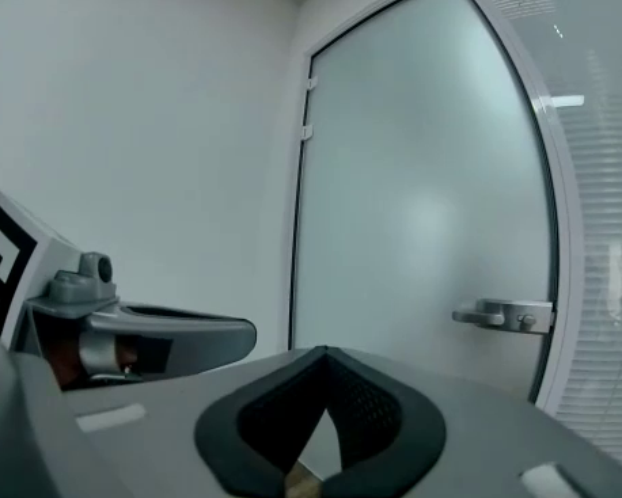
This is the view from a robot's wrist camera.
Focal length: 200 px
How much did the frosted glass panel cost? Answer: Can't tell from the photo.
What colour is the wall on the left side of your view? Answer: White or light grey.
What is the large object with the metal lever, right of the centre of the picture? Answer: It is a frosted glass door.
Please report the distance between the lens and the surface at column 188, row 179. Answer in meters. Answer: Around 0.797 meters.
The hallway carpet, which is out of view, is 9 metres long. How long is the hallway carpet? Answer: The hallway carpet is 9 metres long.
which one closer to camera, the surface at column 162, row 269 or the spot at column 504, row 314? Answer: The spot at column 504, row 314.
